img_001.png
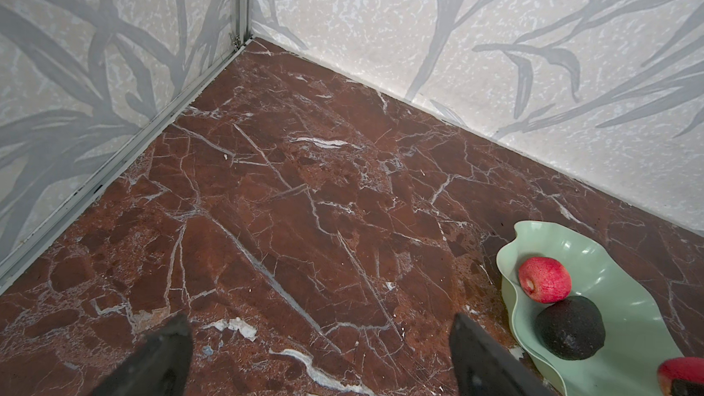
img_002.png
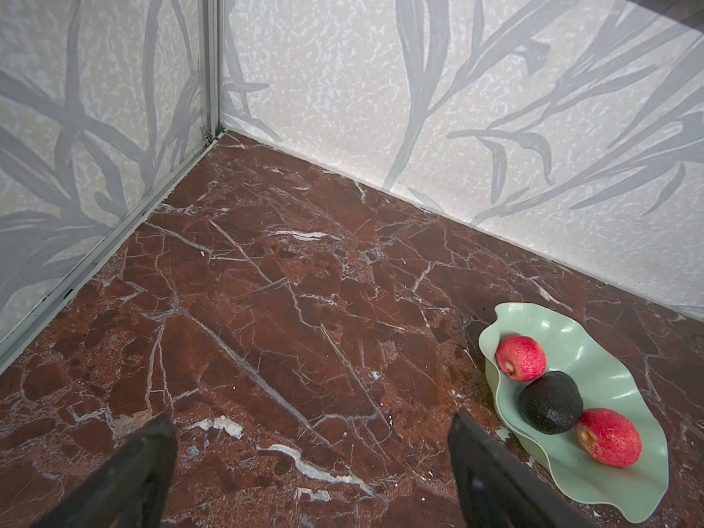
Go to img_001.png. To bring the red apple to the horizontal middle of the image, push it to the left.
